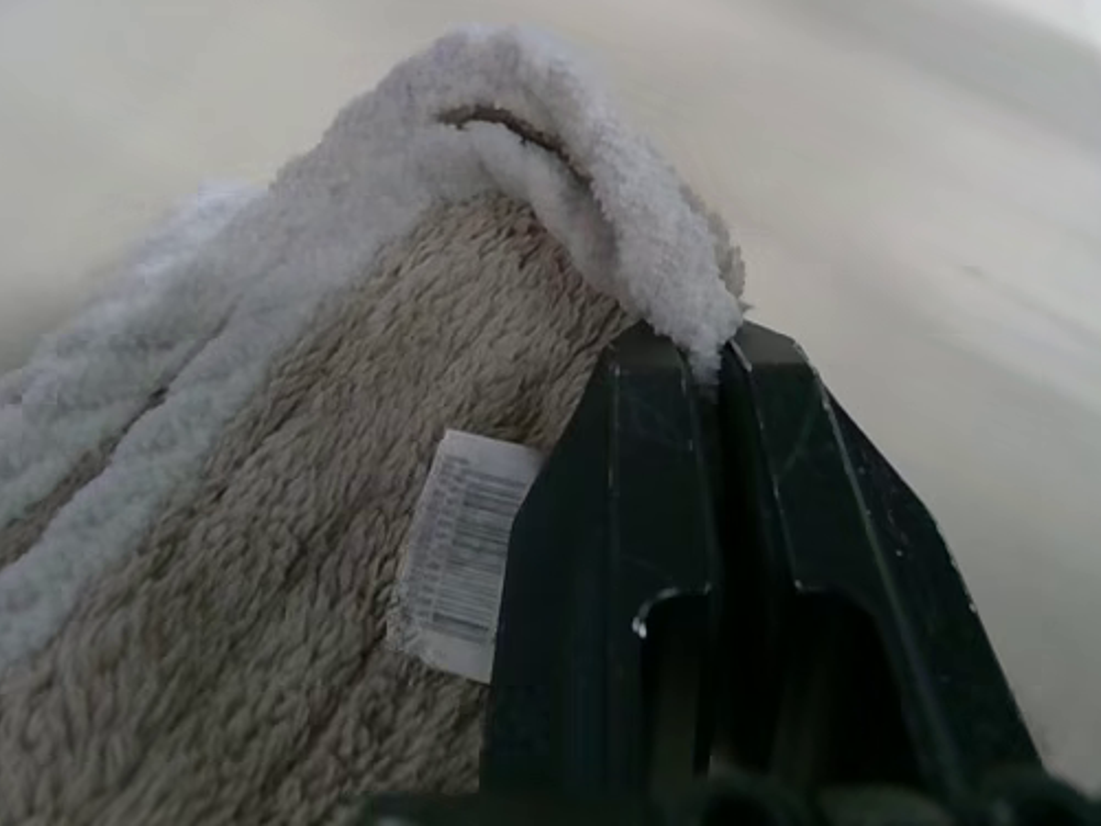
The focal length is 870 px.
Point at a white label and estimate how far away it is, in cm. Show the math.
Position in the image: (447, 600)
Edges: (433, 667), (489, 439)
Size in pixels = √((489 - 433)² + (667 - 439)²) = 235 px
Actual size ≈ 2.4 cm
Depth = focal length · actual size / size in pixels = 870 · 2.4 / 235 = 8.9 cm
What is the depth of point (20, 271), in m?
0.155
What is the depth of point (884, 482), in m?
0.068
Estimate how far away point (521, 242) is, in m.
0.111
